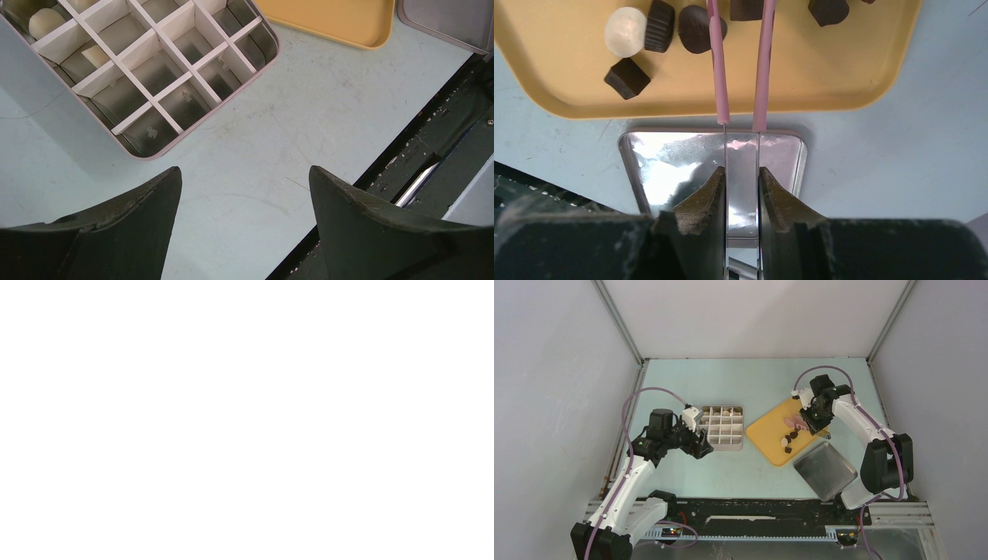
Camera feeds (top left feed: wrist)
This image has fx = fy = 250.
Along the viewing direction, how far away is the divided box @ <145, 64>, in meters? about 0.269 meters
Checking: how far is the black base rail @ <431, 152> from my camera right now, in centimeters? about 36.2 centimeters
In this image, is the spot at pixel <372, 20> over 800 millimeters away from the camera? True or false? false
